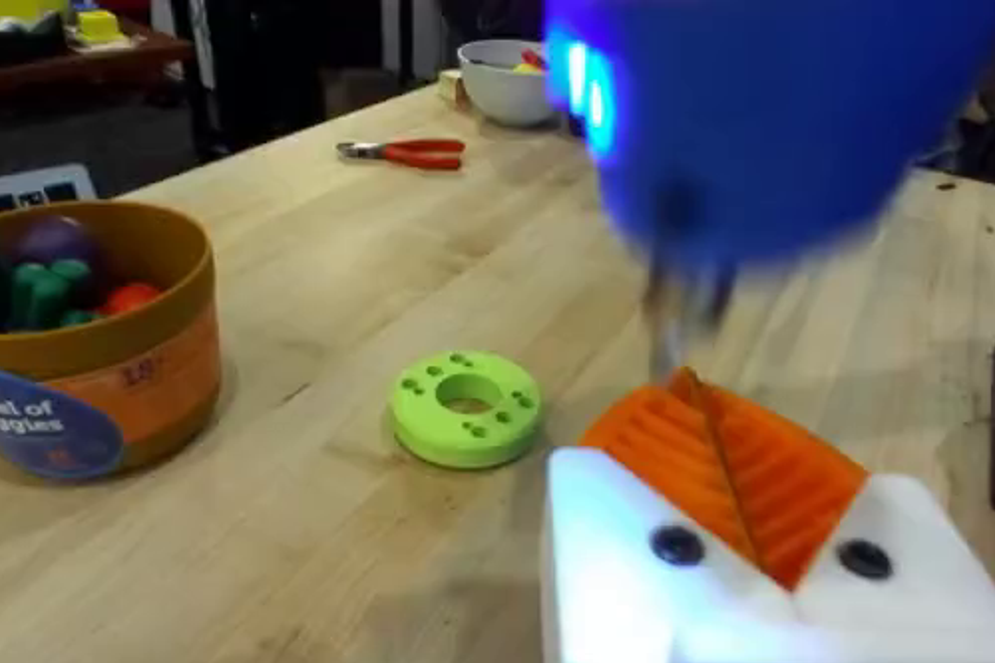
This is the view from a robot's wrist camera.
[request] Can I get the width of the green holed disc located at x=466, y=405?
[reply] Roughly 8.4 cm
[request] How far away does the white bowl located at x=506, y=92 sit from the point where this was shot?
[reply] Roughly 82.6 cm
